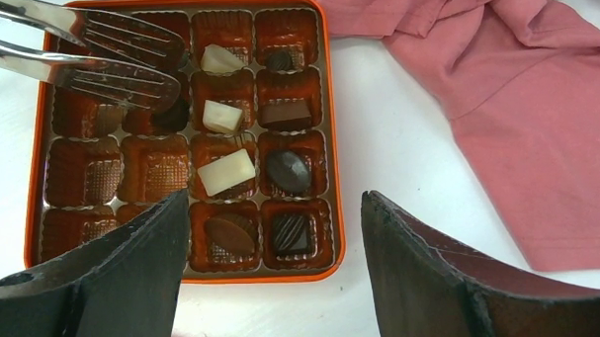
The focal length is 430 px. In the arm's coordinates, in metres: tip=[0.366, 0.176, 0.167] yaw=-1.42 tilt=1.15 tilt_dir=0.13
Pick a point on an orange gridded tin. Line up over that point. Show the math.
Orange gridded tin: at (116, 158)
Spot straight below the gripper: (265, 229)
Offset right in the image ≈ -0.102 m
Offset up in the image ≈ 0.047 m
Image right, in the arm's axes = (cos(yaw), sin(yaw)) = (cos(-1.42), sin(-1.42)) = (0.150, -0.989)
Image up, in the arm's axes = (-sin(yaw), cos(yaw)) = (0.989, 0.150)
Move = offset right · image right + offset up · image up = -0.102 · (0.150, -0.989) + 0.047 · (0.989, 0.150) = (0.031, 0.108) m
Target = tip + move = (0.366, 0.176) + (0.031, 0.108) = (0.397, 0.284) m
Distance to move = √(0.031² + 0.108²) = 0.112 m
Lined up before the move (within 0.02 m)? 0.112 ≥ 0.02, so no
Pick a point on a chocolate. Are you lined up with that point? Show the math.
Chocolate: at (285, 115)
Spot straight below the gripper: (265, 229)
Offset right in the image ≈ 0.013 m
Offset up in the image ≈ 0.077 m
Image right, in the arm's axes = (cos(yaw), sin(yaw)) = (cos(-1.42), sin(-1.42)) = (0.150, -0.989)
Image up, in the arm's axes = (-sin(yaw), cos(yaw)) = (0.989, 0.150)
Move = offset right · image right + offset up · image up = 0.013 · (0.150, -0.989) + 0.077 · (0.989, 0.150) = (0.078, -0.001) m
Target = tip + move = (0.366, 0.176) + (0.078, -0.001) = (0.444, 0.175) m
Distance to move = √(0.078² + (-0.001)²) = 0.078 m
Lined up (within 0.02 m)? 0.078 ≥ 0.02, so no
